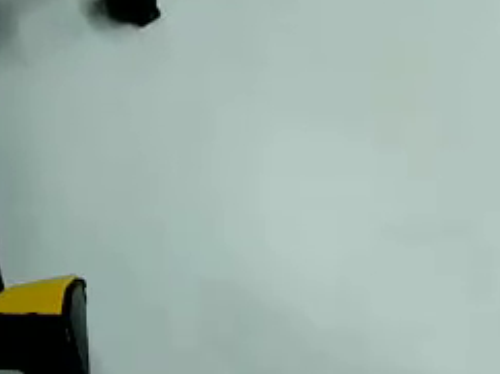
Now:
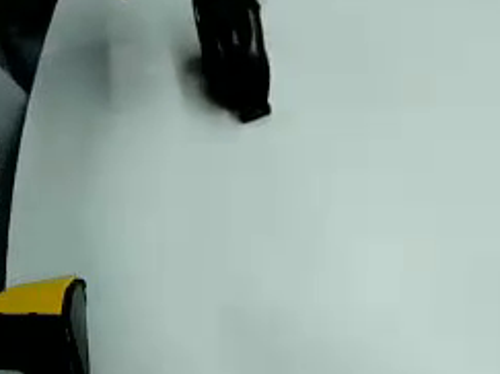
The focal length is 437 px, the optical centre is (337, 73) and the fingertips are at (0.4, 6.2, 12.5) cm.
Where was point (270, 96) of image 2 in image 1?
[158, 4]
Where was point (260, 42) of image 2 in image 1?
out of view
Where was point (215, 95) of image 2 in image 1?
[115, 14]
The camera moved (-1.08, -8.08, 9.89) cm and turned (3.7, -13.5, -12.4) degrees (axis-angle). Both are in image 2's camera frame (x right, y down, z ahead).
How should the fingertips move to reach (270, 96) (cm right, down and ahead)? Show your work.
In image 1: (158, 4)
Lens distortion: too large to triangulate
Depth ≈ 33.0 cm
Right of the camera = (x - centre x) · depth / focal length = (270 - 337) · 33.0 / 437 = -5.1 cm
Down from the camera = (y - centre y) · depth / focal length = (96 - 73) · 33.0 / 437 = 1.7 cm
From the fingertips = (right, down, depth) - fingertips = (-5.1, 1.7, 33.0) - (0.4, 6.2, 12.5) = (-5.5, -4.5, 20.5) cm
Is that point where the fingertips would close? no
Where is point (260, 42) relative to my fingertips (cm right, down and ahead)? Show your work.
In image 1: out of view, so can't triangulate
Depth ≈ 31.1 cm
Right of the camera = (x - centre x) · depth / focal length = (260 - 337) · 31.1 / 437 = -5.5 cm
Down from the camera = (y - centre y) · depth / focal length = (42 - 73) · 31.1 / 437 = -2.2 cm
From the fingertips = (right, down, depth) - fingertips = (-5.5, -2.2, 31.1) - (0.4, 6.2, 12.5) = (-5.9, -8.4, 18.6) cm
Is that point where the fingertips would close? no
